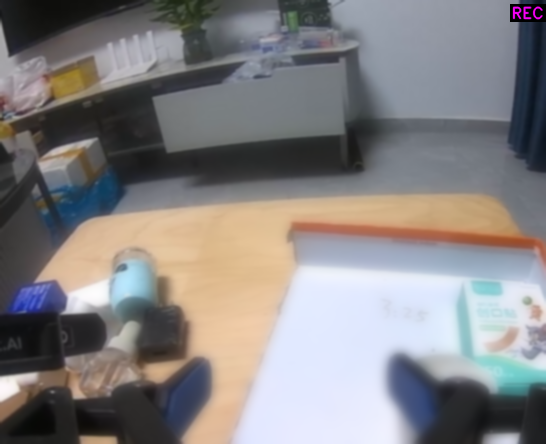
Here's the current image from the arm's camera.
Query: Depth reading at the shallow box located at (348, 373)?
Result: about 25.8 cm
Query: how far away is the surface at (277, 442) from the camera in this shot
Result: about 22.0 cm
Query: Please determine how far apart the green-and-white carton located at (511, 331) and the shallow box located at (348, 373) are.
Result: about 12.1 cm
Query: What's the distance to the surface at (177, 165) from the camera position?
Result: about 162.9 cm
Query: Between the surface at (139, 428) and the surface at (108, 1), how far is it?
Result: about 173.7 cm
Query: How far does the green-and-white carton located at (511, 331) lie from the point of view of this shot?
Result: about 22.5 cm
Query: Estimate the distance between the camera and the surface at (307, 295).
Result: about 33.3 cm
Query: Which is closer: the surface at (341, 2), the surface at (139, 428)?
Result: the surface at (139, 428)
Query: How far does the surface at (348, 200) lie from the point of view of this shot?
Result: about 46.2 cm
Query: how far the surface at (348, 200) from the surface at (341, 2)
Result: about 123.9 cm
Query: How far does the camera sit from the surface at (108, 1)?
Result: about 134.1 cm
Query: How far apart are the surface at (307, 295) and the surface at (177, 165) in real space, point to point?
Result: about 140.1 cm
